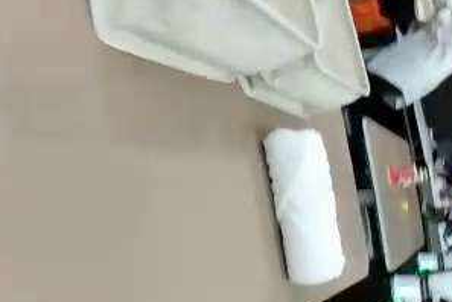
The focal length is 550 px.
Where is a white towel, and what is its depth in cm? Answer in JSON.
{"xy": [305, 205], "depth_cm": 73.2}
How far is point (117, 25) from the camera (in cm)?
48.2
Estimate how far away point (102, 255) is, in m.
0.43
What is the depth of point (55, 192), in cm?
39.8
